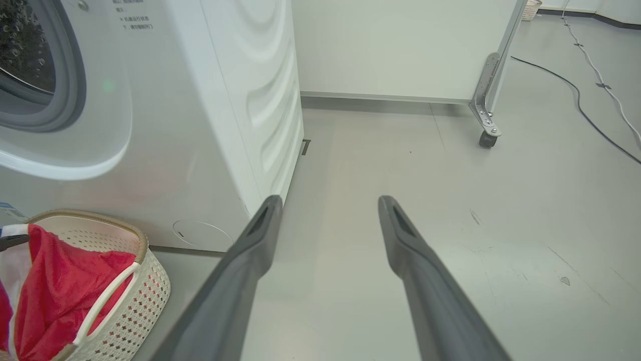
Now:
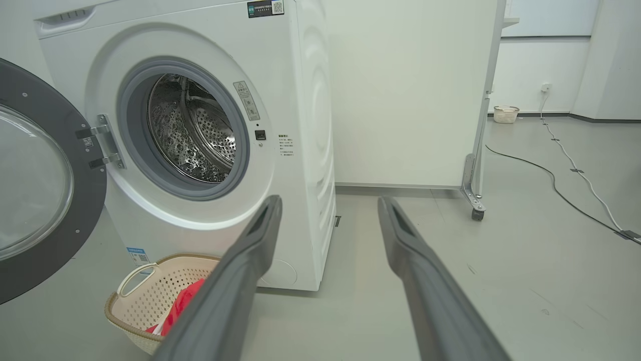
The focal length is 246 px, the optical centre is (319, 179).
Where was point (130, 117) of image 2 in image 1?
out of view
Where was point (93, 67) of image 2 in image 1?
out of view
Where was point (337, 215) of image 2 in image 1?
[306, 139]
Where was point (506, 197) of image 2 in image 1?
[521, 116]
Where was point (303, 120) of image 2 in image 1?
out of view
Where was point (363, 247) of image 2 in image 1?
[336, 185]
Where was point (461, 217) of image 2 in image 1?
[467, 142]
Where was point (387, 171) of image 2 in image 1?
[376, 76]
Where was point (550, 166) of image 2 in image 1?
[574, 78]
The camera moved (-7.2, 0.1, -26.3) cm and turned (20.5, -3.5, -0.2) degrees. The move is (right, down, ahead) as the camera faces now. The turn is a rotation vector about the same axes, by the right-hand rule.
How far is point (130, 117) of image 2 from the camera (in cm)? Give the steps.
In image 1: out of view, so can't triangulate
Depth ≈ 55.1 cm
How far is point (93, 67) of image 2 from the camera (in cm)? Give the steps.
In image 1: out of view, so can't triangulate
Depth ≈ 49.0 cm
